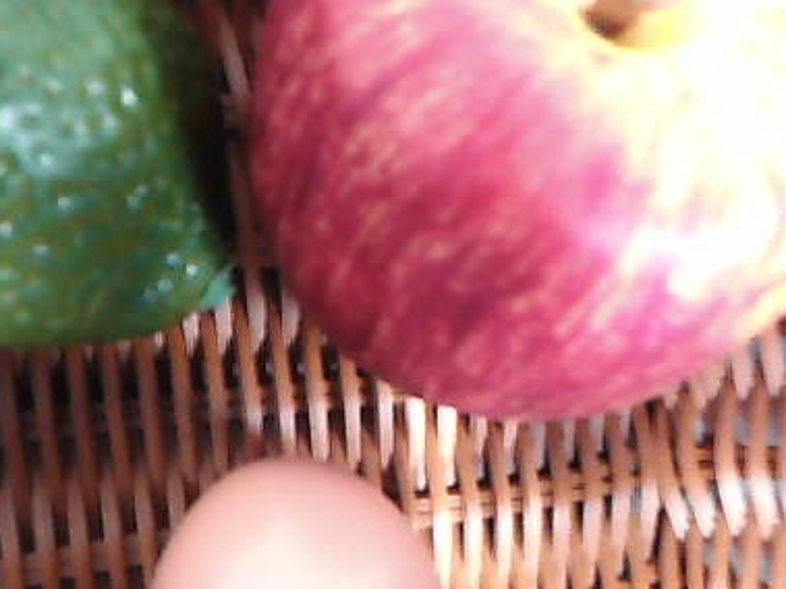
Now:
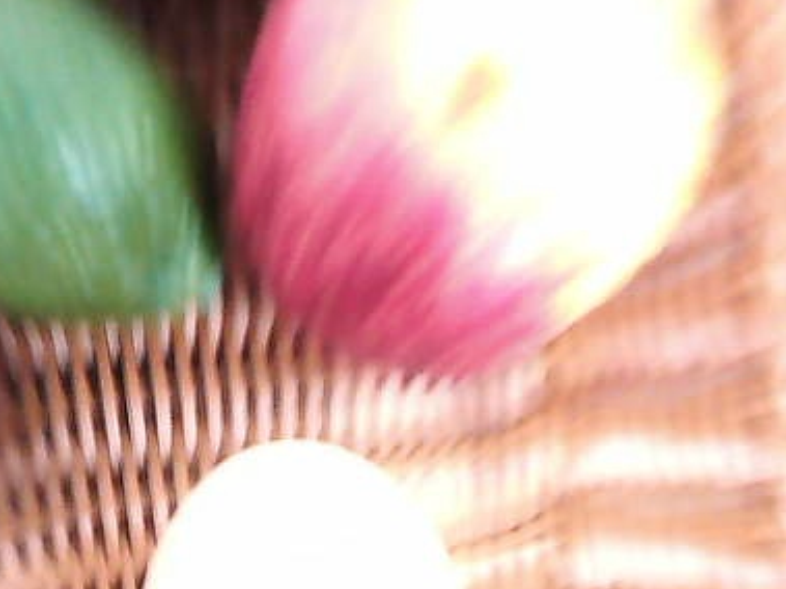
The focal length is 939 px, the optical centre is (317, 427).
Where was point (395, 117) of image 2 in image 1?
[513, 17]
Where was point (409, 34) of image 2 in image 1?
out of view
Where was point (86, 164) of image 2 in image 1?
[25, 100]
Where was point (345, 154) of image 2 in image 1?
[431, 78]
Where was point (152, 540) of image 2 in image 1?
out of view
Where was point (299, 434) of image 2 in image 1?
[330, 467]
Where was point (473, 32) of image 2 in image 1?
out of view
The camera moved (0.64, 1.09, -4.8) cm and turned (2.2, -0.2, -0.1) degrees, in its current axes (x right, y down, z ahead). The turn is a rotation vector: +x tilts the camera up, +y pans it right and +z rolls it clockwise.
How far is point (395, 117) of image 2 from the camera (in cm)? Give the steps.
In image 1: (513, 17)
Lens distortion: small
With the camera's turn undone = (513, 17) rotated by (-2.2, 0.2, 0.1) degrees = (514, 59)
Disparity in x = 514 - 395 = 119 px
Pixels from centre = 514 - 317 = 197 px
Depth = (focal length * move right - pixels from centre * move ahead) / disparity = (939 * 0.64 - 197 * (-4.8)) / 119 = (600.96 - (-945.6)) / 119 = 1546.56 / 119 = 13.0 cm
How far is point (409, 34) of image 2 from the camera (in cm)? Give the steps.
In image 1: out of view, so can't triangulate
Depth: about 13.2 cm
